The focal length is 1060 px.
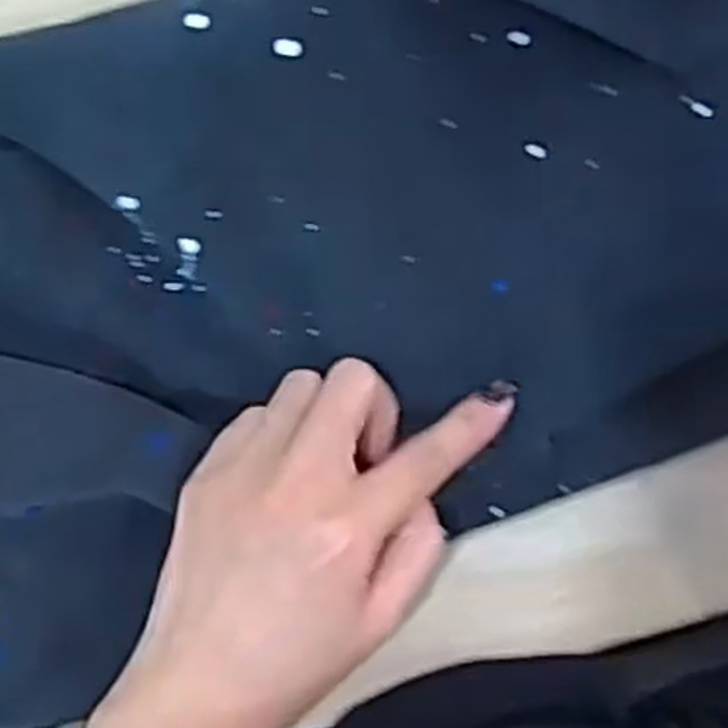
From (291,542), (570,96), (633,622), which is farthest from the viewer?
(633,622)

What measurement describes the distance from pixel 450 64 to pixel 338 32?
0.133 feet

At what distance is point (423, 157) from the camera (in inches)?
14.57

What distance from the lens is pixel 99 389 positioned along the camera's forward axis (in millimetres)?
383

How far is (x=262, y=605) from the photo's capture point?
1.137ft

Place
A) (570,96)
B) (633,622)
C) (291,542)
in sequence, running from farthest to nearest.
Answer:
1. (633,622)
2. (570,96)
3. (291,542)

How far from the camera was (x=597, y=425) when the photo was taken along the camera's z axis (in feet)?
1.35

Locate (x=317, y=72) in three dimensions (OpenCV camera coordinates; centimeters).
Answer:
(-1.6, -9.9, 35.4)

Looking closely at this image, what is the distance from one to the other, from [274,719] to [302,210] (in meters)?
0.17

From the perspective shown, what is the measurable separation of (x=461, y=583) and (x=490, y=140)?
0.17m

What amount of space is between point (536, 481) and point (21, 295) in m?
0.21

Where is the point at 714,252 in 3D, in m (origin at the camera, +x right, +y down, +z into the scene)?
(0.124, -0.041, 0.397)

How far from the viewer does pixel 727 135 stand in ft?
1.26

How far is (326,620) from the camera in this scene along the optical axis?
1.148ft

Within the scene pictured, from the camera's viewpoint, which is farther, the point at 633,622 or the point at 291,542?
the point at 633,622

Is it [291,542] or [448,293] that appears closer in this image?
[291,542]

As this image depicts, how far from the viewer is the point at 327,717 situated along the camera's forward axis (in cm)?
43.9

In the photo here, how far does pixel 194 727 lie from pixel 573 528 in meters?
0.17

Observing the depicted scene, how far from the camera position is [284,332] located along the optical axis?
38.9cm

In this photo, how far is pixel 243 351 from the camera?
0.40 m

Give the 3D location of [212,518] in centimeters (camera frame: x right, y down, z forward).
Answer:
(-5.1, 5.1, 35.4)

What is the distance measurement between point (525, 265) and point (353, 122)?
8.2 centimetres

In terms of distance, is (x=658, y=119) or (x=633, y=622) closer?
(x=658, y=119)
